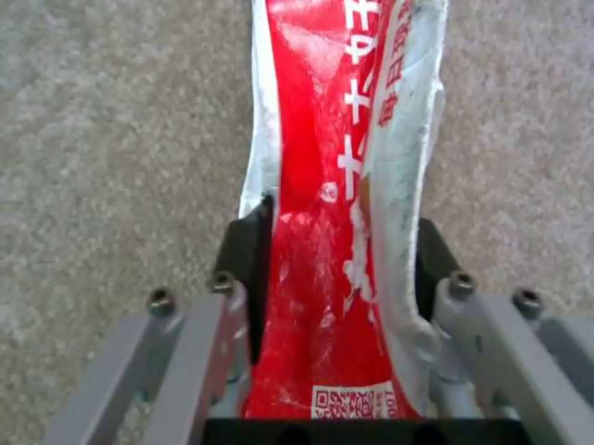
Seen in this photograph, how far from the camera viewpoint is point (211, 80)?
13.8cm

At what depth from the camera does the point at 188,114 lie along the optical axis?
0.442 ft

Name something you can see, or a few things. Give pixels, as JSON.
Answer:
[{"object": "packet", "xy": [335, 203]}]

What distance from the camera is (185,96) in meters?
0.14

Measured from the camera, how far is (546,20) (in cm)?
17.2
